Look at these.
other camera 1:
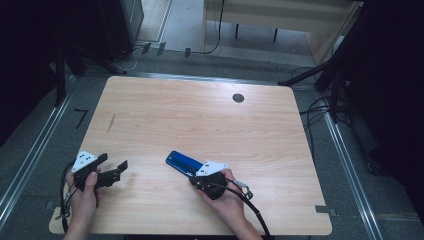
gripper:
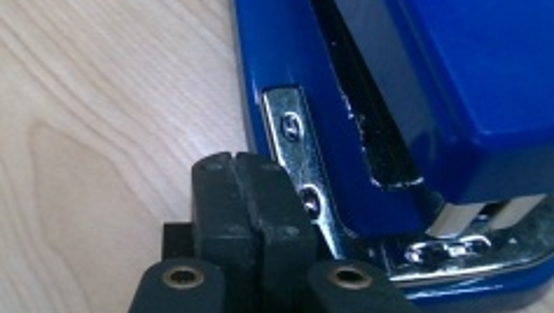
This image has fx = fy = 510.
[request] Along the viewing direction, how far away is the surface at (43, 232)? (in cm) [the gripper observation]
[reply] It's roughly 10.9 centimeters from the lens.
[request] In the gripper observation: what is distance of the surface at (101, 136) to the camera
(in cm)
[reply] It's 12.2 centimeters away.
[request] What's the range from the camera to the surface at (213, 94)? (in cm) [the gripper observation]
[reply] Around 13.0 centimeters.
